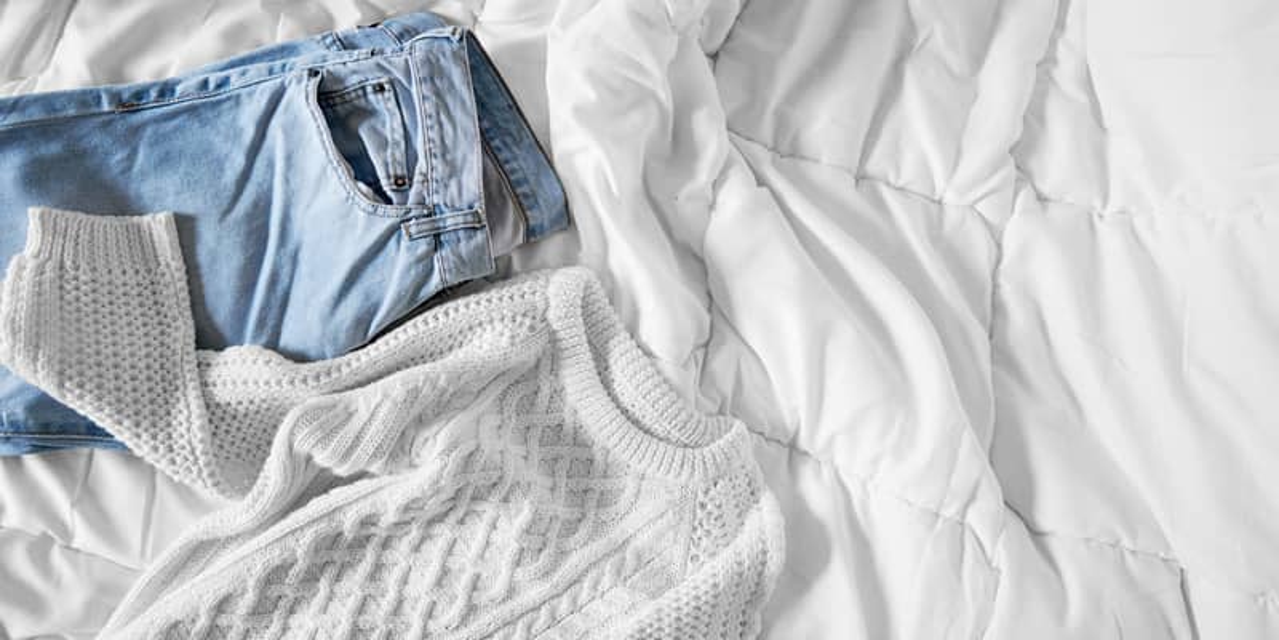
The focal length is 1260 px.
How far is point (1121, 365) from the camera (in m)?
0.984
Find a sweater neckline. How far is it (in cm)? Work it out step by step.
Position in the image: (632, 389)
Opposite edges: (547, 288), (709, 477)
Apparent size = sqrt((709 - 547)^2 + (477 - 288)^2) = 249 px
Real size: about 19.2 cm
Depth = focal length * real size / apparent size = 1260 * 19.2 / 249 = 97.2 cm
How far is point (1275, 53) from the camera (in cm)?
98.3
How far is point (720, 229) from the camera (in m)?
0.998
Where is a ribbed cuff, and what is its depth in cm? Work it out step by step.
Position in the image: (103, 240)
Opposite edges: (27, 234), (178, 245)
Apparent size = sqrt((178 - 27)^2 + (245 - 234)^2) = 151 px
Real size: about 11.7 cm
Depth = focal length * real size / apparent size = 1260 * 11.7 / 151 = 97.6 cm
